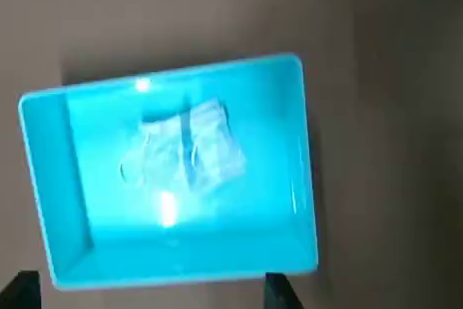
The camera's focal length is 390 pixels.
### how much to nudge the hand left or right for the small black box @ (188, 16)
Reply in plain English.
I'd need a view that shows the small black box, and this one doesn't.

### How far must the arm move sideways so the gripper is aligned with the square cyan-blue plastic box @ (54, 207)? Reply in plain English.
It's 150 mm to the left.

